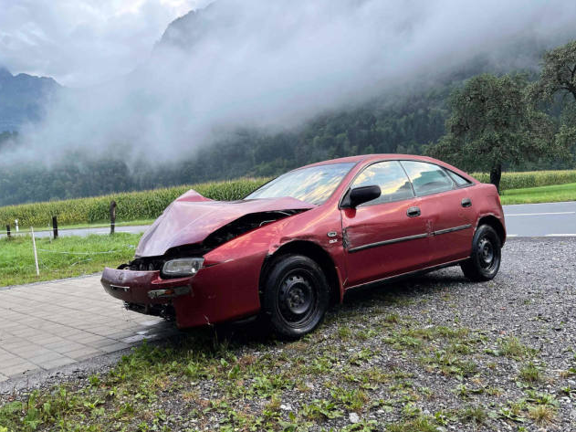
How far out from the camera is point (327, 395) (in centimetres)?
288

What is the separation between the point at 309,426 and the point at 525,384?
1.41m

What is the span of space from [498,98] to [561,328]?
38211 millimetres

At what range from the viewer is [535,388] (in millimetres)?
2820

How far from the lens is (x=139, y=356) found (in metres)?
3.75

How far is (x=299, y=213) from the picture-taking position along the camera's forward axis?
403 centimetres

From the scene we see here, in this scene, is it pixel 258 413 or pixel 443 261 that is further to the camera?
pixel 443 261

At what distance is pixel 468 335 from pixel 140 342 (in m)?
2.93

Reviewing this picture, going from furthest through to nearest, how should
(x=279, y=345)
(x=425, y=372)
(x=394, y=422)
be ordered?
(x=279, y=345), (x=425, y=372), (x=394, y=422)

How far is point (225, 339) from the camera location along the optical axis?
3.82 metres

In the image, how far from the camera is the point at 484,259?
5.68 meters

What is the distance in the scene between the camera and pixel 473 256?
18.0 feet

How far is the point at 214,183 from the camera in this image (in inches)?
1231

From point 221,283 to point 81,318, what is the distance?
9.09ft

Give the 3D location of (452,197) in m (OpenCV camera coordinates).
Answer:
(1.88, -0.21, 5.25)

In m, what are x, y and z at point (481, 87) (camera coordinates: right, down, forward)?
(16.04, -10.68, 38.10)

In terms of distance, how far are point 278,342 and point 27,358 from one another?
2.24 metres

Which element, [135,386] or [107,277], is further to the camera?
[107,277]

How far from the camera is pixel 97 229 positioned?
23156 millimetres

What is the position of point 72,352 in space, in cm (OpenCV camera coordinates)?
(-194, 124, 406)

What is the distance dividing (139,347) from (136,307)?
529mm

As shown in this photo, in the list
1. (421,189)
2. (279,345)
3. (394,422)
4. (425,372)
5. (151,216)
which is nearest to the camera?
(394,422)

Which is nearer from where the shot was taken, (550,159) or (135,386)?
(135,386)
